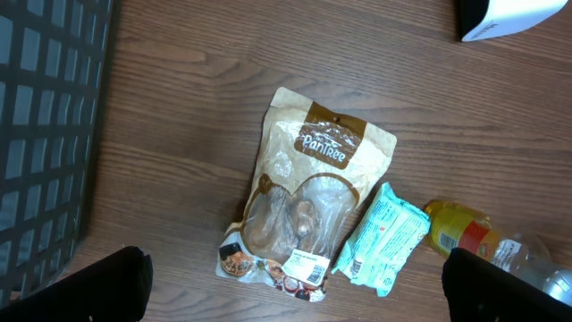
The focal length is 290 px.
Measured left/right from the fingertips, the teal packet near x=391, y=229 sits 121 mm to the right.
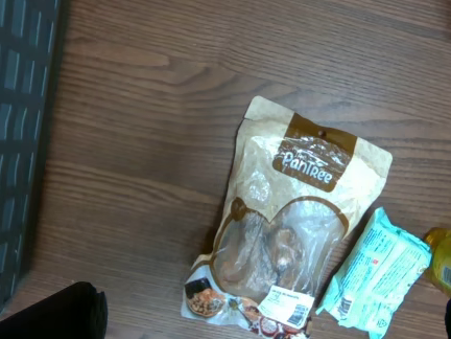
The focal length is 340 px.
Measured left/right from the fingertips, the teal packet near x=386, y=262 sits 121 mm to the right.
